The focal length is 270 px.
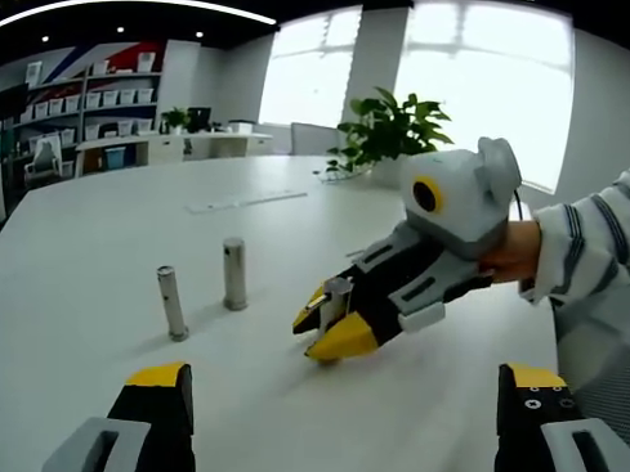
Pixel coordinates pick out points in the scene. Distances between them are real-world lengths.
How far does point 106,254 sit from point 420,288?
376 millimetres

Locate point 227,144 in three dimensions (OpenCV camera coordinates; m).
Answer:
(-1.195, -1.234, 3.400)

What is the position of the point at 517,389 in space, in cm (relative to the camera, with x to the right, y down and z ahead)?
(7.2, 5.6, 6.6)

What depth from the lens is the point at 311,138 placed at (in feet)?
5.836

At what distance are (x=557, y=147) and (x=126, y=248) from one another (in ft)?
8.950

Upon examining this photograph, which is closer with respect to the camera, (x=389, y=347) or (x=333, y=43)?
(x=389, y=347)

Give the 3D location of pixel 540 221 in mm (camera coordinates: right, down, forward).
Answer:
(191, -15, 173)

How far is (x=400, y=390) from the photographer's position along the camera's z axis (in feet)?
0.575

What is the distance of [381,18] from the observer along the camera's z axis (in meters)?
2.349

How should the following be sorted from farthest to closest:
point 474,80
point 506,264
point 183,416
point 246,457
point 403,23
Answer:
1. point 403,23
2. point 474,80
3. point 506,264
4. point 246,457
5. point 183,416

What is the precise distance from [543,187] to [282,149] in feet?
11.203

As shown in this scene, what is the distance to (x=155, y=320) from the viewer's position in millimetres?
208

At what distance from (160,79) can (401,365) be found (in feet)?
18.528

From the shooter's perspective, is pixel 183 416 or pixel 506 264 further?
pixel 506 264

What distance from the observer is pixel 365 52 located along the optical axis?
260.5 centimetres

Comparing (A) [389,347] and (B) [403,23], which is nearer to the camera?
(A) [389,347]

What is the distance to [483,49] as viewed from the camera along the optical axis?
5.777 ft

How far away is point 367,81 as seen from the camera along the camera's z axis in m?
2.674

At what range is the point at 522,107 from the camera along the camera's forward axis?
1680 millimetres

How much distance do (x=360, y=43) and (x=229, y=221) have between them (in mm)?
3221

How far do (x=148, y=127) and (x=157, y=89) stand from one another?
2.512 feet

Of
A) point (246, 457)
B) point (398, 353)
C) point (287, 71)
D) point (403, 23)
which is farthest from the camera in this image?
point (287, 71)

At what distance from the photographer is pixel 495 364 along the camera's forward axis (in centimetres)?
19.7
